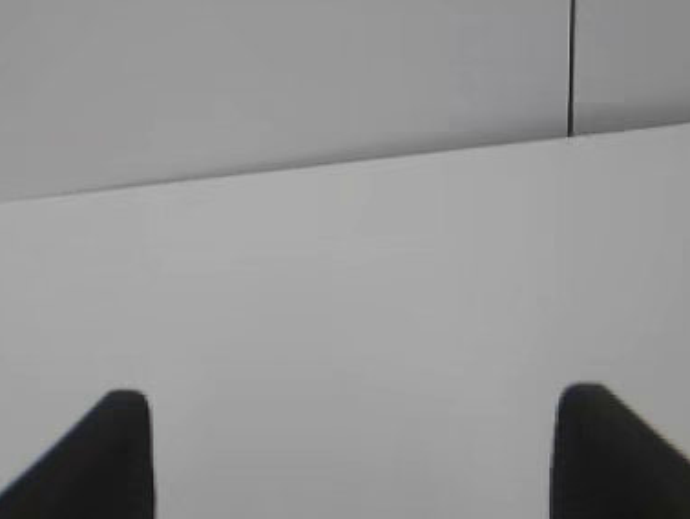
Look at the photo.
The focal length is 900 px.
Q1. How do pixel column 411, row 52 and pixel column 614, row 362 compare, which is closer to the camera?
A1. Pixel column 614, row 362

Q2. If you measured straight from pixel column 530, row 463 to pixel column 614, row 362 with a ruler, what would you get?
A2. 5.9 centimeters

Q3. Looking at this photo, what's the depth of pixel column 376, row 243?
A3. 43.5 centimeters

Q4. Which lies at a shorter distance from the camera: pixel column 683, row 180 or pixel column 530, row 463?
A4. Pixel column 530, row 463

